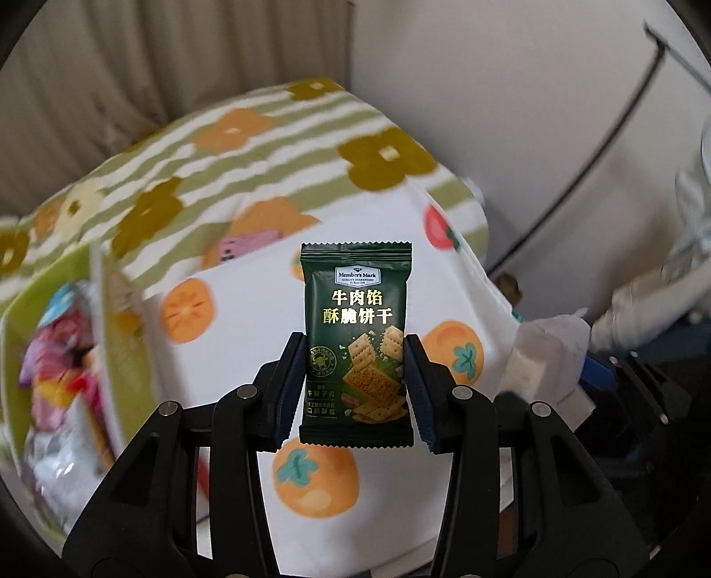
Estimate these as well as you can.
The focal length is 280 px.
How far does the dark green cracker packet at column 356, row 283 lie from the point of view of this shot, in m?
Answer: Approx. 0.120 m.
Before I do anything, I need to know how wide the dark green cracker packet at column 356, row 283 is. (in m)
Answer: Approx. 0.041 m.
